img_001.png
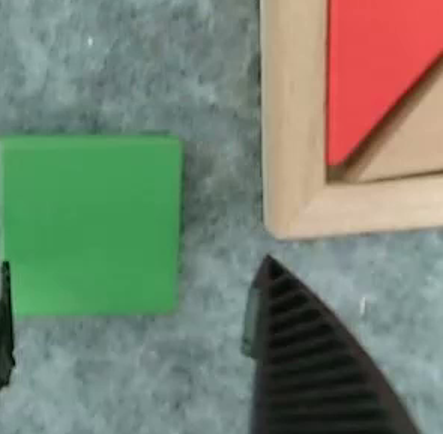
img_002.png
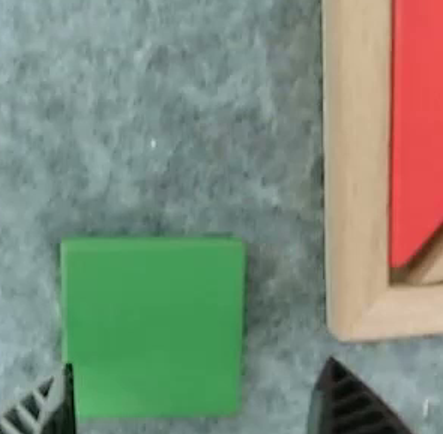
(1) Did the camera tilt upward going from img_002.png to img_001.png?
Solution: no
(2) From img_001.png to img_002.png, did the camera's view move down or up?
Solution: up
